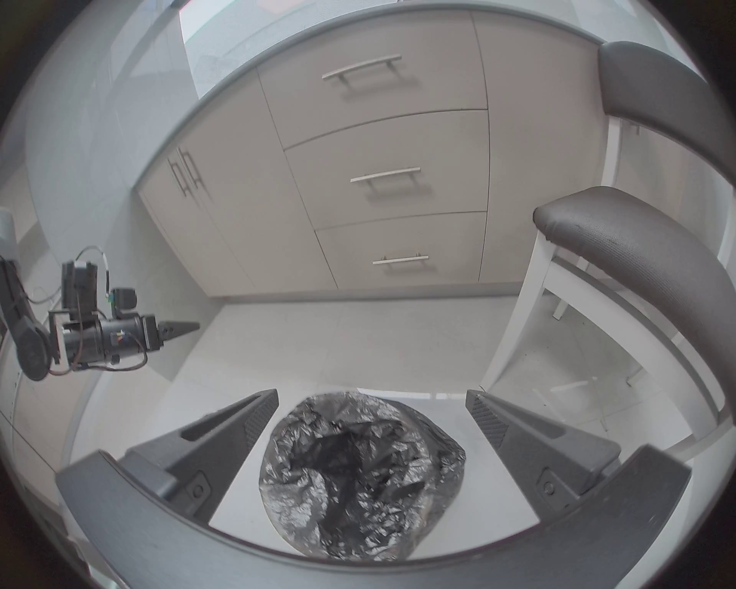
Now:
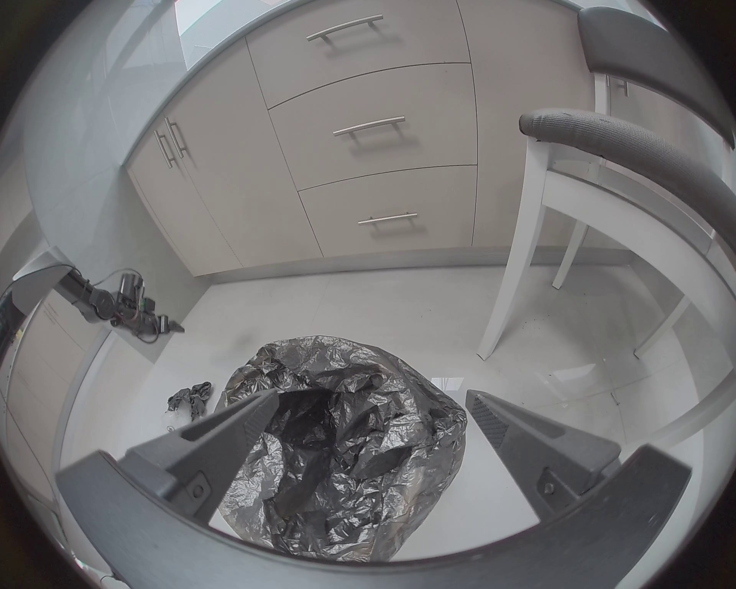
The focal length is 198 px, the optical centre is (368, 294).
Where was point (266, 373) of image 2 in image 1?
[307, 423]
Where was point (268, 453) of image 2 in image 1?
[313, 485]
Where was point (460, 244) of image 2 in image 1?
[468, 280]
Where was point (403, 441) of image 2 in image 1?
[419, 477]
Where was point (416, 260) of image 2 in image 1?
[426, 291]
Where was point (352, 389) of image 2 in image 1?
[378, 435]
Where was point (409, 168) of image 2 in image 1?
[422, 214]
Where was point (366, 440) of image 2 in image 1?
[389, 472]
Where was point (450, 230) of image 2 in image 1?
[459, 269]
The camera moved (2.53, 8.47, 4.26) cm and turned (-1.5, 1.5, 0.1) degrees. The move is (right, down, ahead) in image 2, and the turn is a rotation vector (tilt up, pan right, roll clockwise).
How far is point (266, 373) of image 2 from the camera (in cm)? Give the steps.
Match in image 1: (307, 423)
Lens distortion: too large to triangulate
Estimated depth ≈ 21.1 cm
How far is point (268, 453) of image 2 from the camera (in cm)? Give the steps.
Match in image 1: (313, 485)
Lens distortion: too large to triangulate
Estimated depth ≈ 15.6 cm
